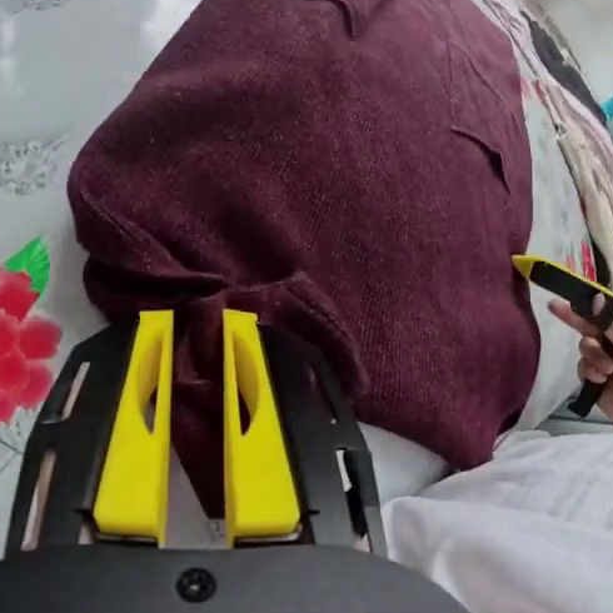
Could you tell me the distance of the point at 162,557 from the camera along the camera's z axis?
46 mm

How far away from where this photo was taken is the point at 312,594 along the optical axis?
0.05m

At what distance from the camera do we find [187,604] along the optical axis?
40mm

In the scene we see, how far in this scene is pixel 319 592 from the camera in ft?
0.16

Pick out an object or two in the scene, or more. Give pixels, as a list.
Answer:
- white sleeve (599, 553)

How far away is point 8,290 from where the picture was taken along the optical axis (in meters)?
0.17
